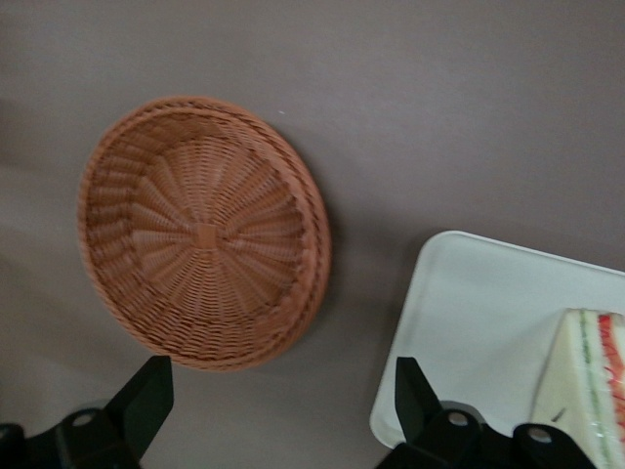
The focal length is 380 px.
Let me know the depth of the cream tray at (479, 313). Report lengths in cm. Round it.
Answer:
Depth: 39 cm.
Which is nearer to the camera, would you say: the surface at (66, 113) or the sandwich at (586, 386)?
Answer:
The sandwich at (586, 386) is in front.
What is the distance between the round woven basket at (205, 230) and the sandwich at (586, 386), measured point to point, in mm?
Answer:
Close to 404 mm.
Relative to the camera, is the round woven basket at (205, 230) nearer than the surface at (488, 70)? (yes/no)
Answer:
no
